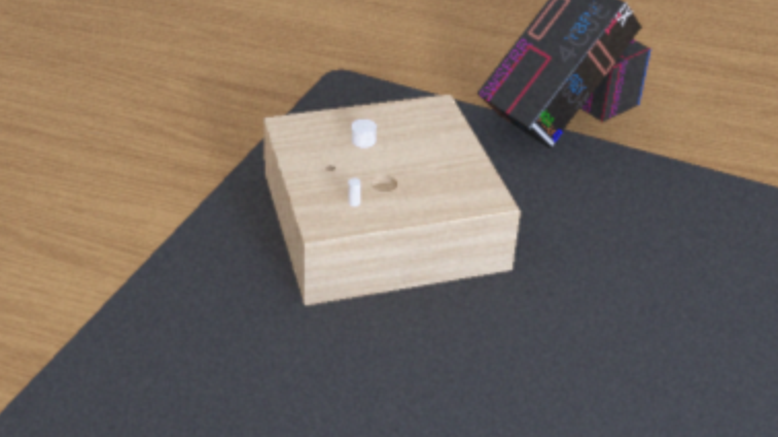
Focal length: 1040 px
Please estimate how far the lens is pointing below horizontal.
40°
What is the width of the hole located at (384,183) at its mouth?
13 millimetres
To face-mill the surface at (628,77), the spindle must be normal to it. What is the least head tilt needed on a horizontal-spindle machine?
0°
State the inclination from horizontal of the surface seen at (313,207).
0°
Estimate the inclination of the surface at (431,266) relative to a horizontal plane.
90°
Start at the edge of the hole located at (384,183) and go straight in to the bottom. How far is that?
4 millimetres
